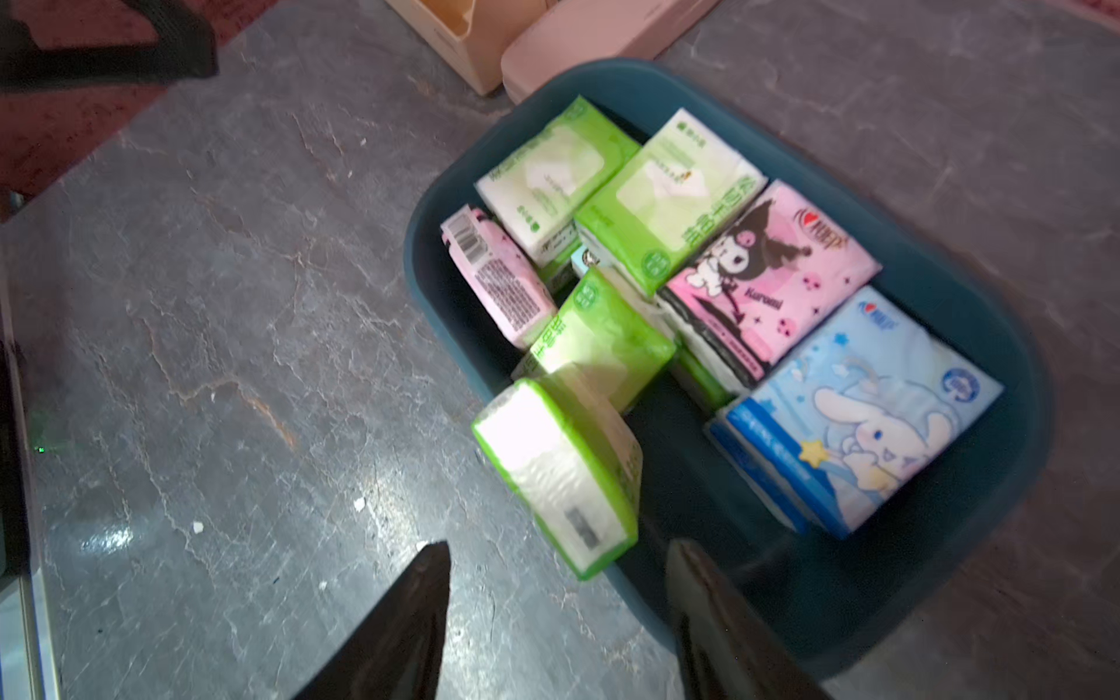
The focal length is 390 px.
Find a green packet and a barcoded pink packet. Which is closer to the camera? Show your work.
Green packet: pixel (557, 443), depth ~ 11.1 cm
Barcoded pink packet: pixel (496, 268), depth ~ 19.1 cm
Depths: 11.1 < 19.1
Closer to the camera: green packet
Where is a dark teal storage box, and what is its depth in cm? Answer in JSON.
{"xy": [830, 591], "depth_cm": 13.9}
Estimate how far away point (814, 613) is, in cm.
13.6
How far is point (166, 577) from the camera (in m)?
0.245
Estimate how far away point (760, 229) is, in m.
0.166
